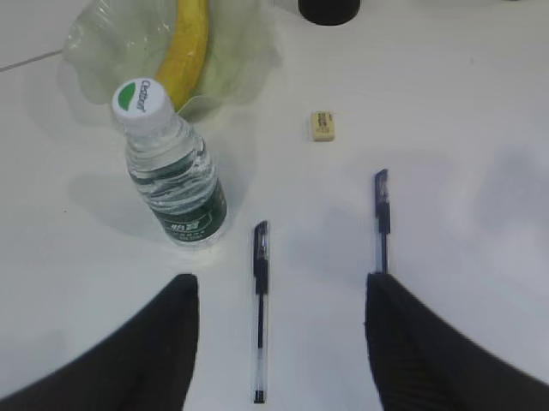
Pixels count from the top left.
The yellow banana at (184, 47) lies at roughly 46 cm from the camera.
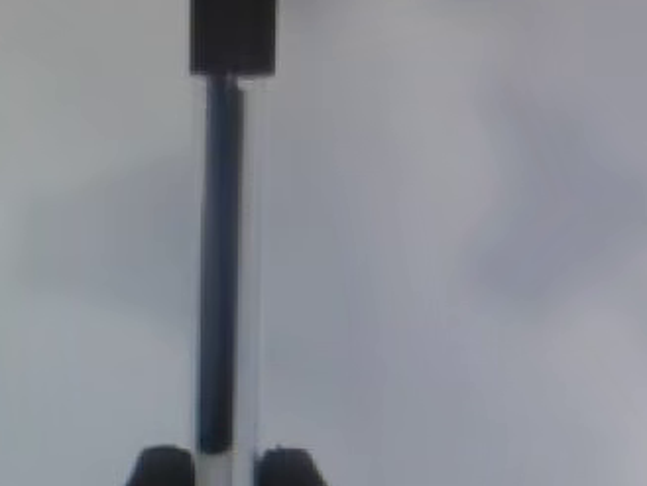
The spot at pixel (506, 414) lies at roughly 25 cm from the camera.
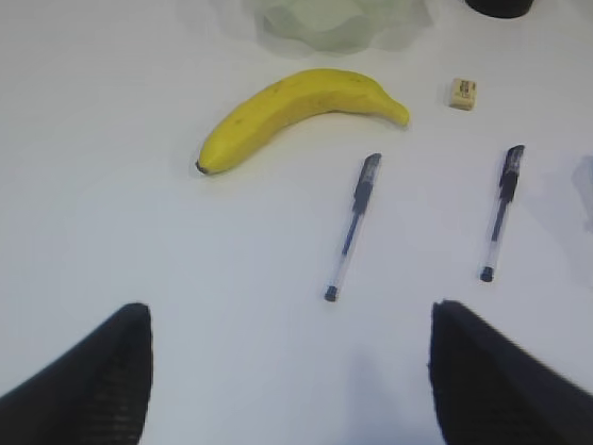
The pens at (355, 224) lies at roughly 42 cm from the camera.
